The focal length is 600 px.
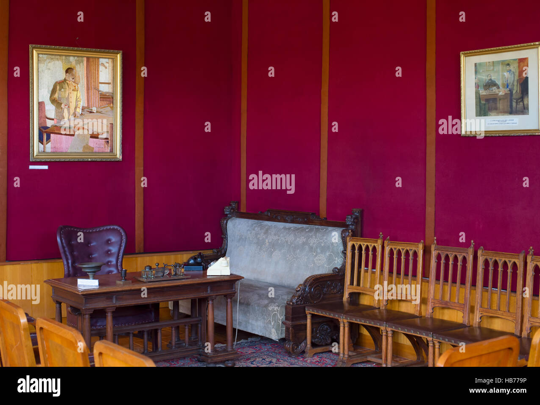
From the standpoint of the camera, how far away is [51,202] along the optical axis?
628 centimetres

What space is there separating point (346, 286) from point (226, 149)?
9.06 ft

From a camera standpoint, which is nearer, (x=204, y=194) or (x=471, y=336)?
(x=471, y=336)

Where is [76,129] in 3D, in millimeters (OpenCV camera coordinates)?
(-2047, -772, 6370)

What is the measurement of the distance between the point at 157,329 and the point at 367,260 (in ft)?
6.81

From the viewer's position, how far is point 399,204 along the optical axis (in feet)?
17.8

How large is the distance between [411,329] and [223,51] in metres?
4.43

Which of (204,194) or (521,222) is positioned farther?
(204,194)

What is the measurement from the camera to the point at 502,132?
182 inches

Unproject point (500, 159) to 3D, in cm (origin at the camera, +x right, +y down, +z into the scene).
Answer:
(179, -33, 467)

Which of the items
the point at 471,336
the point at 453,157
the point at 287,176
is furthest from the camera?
the point at 287,176

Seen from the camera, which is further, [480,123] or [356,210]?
[356,210]

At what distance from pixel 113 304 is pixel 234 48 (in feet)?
13.6

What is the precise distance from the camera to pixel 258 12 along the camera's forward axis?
23.2ft

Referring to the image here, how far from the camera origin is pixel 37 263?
6140mm

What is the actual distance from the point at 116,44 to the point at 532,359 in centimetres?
575

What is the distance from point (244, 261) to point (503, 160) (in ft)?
10.1

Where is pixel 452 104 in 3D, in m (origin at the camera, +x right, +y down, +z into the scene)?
(1.52, -0.82, 5.00)

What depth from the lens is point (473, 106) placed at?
4792 millimetres

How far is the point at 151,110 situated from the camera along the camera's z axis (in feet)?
22.7

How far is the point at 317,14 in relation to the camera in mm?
6307

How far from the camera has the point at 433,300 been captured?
475 cm

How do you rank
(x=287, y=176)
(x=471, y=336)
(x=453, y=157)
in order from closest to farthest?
1. (x=471, y=336)
2. (x=453, y=157)
3. (x=287, y=176)
